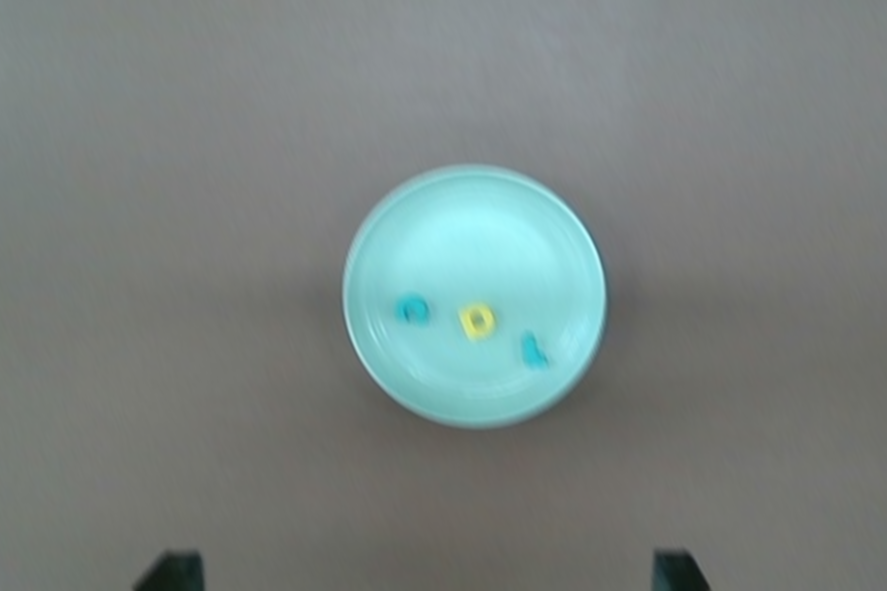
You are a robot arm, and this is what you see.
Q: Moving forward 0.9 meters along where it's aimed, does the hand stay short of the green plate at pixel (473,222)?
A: no
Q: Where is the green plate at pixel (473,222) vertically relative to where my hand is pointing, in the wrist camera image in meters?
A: 0.070 meters up
